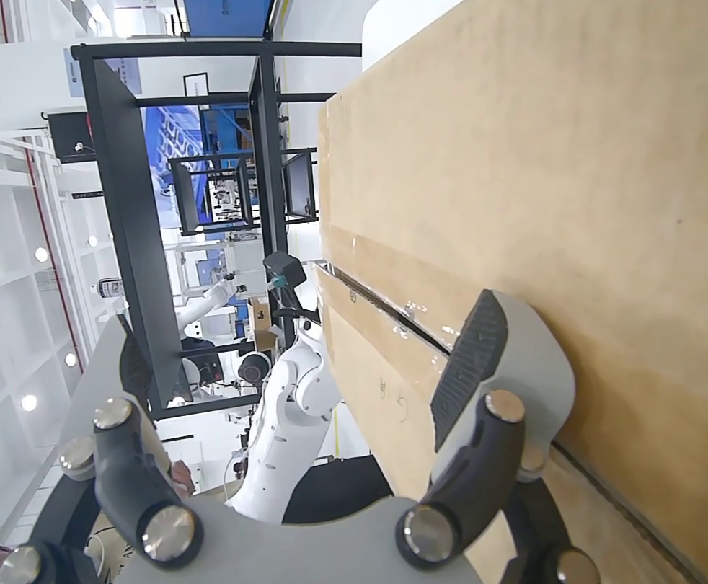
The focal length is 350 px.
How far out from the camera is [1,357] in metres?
3.23

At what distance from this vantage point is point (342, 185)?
23.7 centimetres

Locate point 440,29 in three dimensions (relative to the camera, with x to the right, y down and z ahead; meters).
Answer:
(0.030, -0.089, 0.118)

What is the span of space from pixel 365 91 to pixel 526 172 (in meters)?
0.12

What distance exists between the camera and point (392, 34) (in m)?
0.47

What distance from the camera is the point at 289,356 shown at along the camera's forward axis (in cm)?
51.2

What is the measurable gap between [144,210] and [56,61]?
120.59 inches

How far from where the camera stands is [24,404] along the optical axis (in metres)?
3.51

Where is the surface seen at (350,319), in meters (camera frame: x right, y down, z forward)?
(-0.006, 0.024, 0.258)

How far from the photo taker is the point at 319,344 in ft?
1.65

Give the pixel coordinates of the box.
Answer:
[586,151]

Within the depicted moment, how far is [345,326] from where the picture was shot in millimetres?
271

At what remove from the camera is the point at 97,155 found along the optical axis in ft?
1.93

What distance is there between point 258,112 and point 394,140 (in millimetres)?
929
